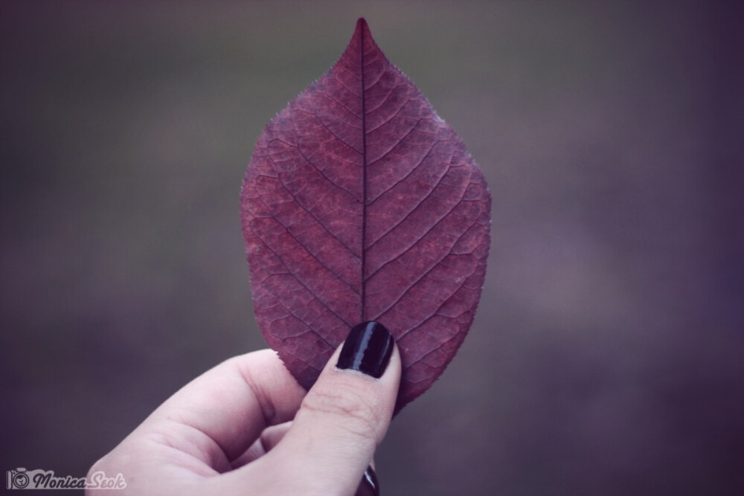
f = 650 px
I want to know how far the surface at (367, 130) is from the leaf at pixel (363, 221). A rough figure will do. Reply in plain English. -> Around 2 cm, point to point.
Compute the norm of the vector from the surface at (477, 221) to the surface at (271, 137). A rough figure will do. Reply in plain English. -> 5 cm
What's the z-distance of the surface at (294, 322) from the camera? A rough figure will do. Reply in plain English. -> Looks like 15 cm.
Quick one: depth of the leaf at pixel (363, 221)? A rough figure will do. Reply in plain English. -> Roughly 14 cm.
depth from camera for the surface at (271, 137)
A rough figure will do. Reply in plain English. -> About 14 cm.
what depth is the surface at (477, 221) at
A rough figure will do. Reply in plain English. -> 14 cm, roughly.
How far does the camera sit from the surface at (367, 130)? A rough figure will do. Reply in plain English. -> 14 cm, roughly.
